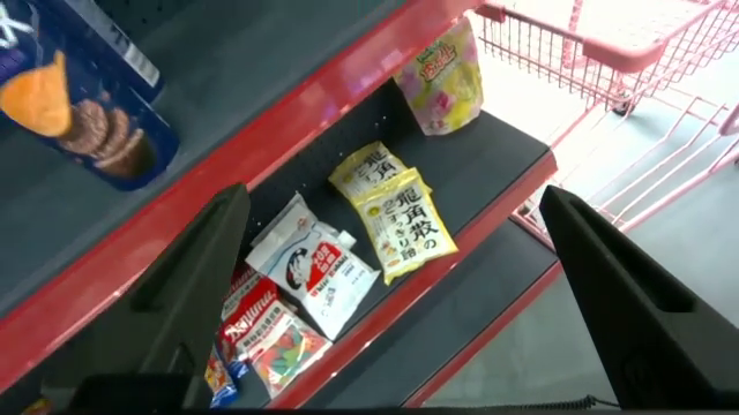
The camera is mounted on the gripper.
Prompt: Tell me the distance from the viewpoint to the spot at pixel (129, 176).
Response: Maybe 28.5 centimetres.

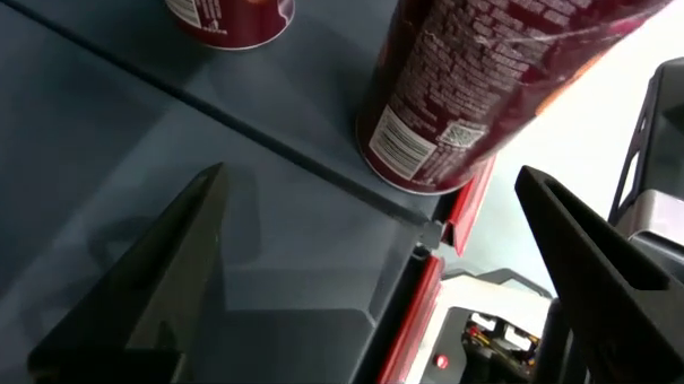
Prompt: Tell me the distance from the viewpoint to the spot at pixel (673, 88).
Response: Maybe 42.4 centimetres.

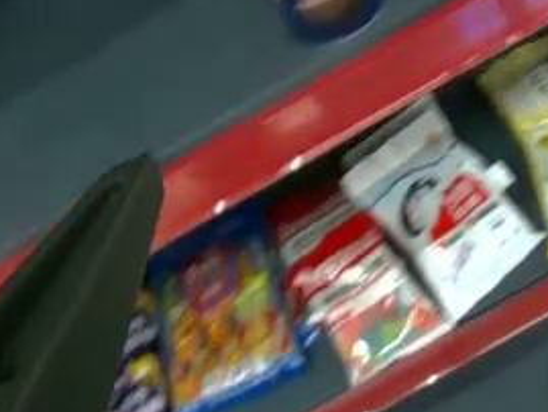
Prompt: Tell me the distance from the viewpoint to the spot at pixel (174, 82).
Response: Maybe 44.9 centimetres.

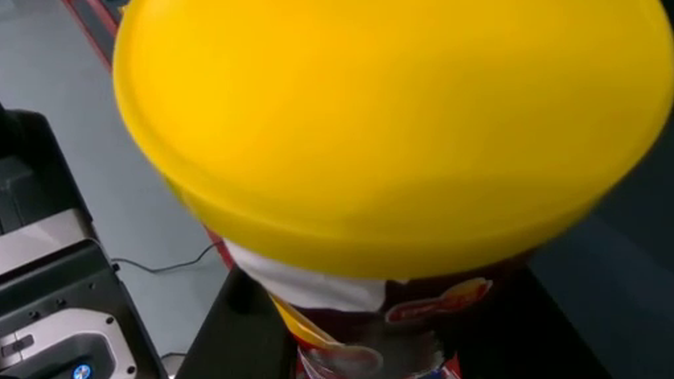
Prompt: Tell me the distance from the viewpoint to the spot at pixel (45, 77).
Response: Maybe 182.7 centimetres.

